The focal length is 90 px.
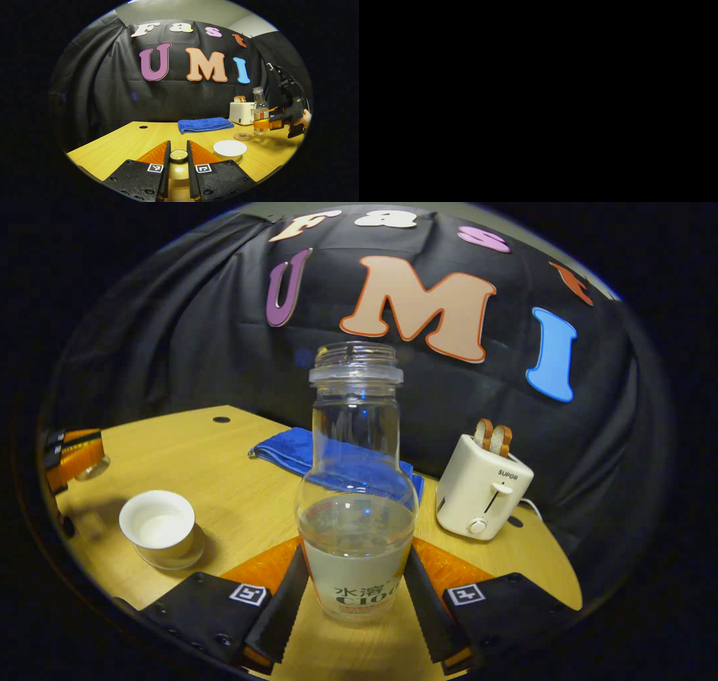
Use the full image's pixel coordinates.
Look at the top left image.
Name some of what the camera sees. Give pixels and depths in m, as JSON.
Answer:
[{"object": "folded towel", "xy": [204, 124], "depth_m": 0.500}, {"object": "wood-grain worktop", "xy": [126, 140], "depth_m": 0.293}]

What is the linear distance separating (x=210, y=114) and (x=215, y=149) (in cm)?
49.7

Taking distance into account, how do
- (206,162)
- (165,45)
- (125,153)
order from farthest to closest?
(165,45) → (125,153) → (206,162)

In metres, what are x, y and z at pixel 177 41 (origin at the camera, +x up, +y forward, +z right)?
(0.581, 0.589, -0.012)

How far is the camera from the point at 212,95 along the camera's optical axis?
62.9cm

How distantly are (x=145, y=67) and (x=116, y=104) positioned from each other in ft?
1.291

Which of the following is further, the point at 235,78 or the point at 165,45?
the point at 235,78

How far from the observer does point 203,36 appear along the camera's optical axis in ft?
1.974

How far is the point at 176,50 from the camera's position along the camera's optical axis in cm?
59.3

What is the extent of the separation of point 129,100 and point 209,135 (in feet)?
1.950

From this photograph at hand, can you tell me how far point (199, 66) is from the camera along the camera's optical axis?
60.4 cm

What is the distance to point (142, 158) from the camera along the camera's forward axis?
0.247 feet

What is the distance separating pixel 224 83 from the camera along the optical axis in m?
0.625

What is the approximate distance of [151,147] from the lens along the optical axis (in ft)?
0.873

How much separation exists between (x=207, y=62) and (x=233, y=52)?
0.361 metres

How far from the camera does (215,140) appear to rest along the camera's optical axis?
314 millimetres

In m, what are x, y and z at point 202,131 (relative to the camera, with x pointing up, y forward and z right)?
(-0.169, 0.433, 0.127)

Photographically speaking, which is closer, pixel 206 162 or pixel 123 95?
pixel 206 162
